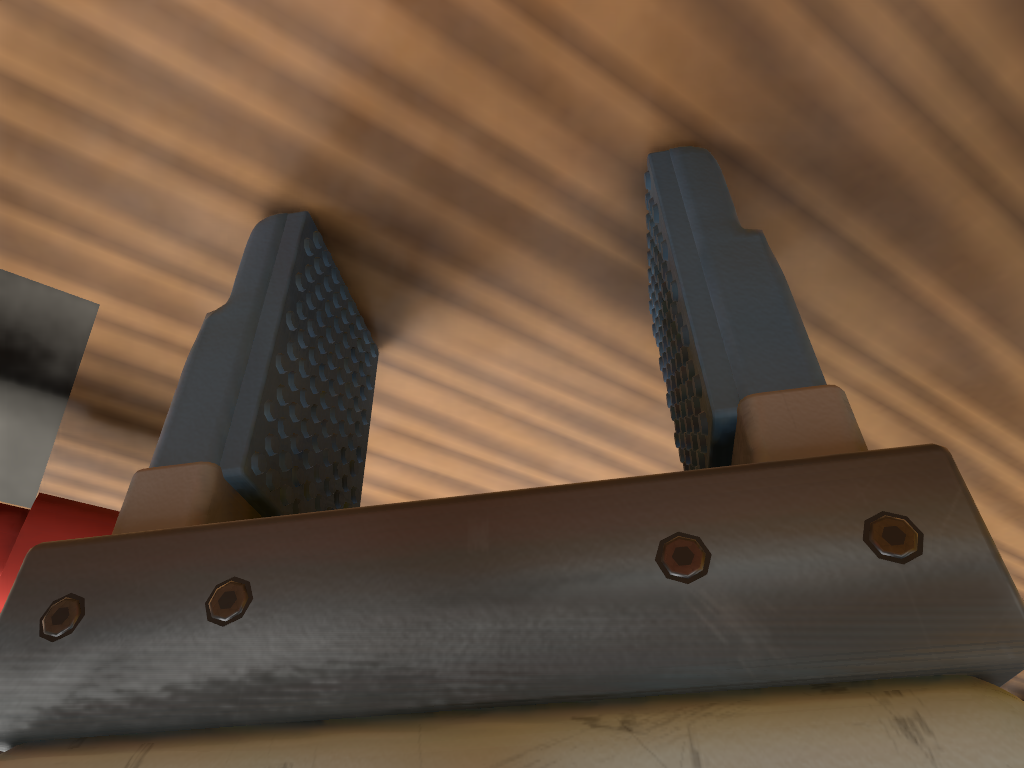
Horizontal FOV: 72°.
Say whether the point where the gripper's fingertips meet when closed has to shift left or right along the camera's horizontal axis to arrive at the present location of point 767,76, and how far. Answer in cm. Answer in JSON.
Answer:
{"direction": "right", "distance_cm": 4.1}

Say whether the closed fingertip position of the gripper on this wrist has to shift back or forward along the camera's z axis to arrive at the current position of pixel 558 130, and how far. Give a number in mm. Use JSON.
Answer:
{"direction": "back", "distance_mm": 21}

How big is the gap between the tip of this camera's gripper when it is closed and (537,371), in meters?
0.032

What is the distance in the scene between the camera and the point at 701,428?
0.278 ft

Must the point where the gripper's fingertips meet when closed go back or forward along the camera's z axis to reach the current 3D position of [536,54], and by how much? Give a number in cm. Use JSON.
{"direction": "back", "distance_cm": 3.0}

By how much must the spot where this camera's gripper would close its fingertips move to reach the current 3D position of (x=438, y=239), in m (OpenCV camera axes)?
(-0.010, -0.004, -0.005)

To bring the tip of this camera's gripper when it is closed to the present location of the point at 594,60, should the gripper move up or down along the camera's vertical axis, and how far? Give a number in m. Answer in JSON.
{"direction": "up", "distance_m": 0.024}

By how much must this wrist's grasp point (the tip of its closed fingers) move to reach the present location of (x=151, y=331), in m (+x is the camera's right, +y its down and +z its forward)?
(-0.070, 0.011, 0.012)

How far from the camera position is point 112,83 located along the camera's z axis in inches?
3.97

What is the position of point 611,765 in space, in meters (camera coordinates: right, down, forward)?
(0.007, 0.029, 0.053)

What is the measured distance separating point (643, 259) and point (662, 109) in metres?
0.030

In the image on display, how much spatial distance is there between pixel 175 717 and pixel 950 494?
71 mm

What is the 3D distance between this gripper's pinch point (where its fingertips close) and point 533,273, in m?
0.008

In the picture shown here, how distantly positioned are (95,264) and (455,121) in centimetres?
7.3

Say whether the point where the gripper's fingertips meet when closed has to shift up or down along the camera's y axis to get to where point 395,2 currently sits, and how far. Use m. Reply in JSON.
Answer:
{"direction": "up", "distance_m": 0.029}

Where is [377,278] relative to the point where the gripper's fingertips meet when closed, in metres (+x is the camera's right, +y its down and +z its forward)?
(-0.022, 0.002, 0.002)

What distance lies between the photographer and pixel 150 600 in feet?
0.227

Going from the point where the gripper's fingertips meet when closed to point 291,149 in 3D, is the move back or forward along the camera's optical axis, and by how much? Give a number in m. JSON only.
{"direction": "back", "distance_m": 0.020}

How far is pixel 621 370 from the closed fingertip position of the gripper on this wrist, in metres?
0.042

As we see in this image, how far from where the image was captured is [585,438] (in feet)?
0.575
